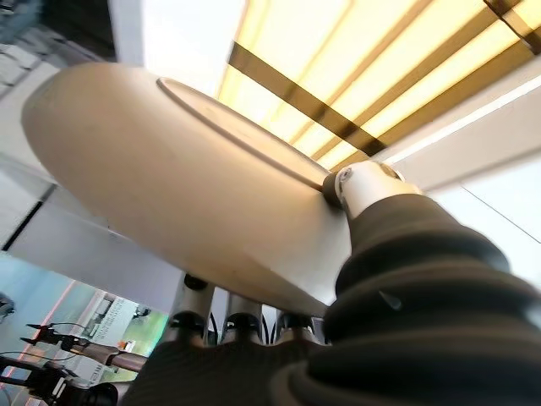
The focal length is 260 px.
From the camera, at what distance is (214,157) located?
0.287 feet

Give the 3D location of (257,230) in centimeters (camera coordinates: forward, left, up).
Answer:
(8.7, 0.3, -0.8)

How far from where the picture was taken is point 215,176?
3.37 inches

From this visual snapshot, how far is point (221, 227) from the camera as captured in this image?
0.084 meters

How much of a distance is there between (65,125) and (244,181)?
0.195 feet

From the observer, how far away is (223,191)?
85mm

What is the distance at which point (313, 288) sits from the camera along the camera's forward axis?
0.091 metres

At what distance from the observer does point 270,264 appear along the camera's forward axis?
8.7cm

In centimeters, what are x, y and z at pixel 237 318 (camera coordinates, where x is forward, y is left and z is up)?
(9.9, 1.1, -4.4)

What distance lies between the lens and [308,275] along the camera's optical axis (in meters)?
0.091

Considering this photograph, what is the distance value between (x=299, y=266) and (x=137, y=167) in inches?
2.49

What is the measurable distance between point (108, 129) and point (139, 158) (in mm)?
14

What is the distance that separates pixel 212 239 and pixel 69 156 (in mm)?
52

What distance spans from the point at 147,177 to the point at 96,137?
0.066 ft

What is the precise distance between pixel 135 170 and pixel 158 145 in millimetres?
11

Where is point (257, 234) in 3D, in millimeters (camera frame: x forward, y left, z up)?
(87, 3, -10)

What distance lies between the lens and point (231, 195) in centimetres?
8.6

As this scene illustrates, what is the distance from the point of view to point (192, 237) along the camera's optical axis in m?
0.084
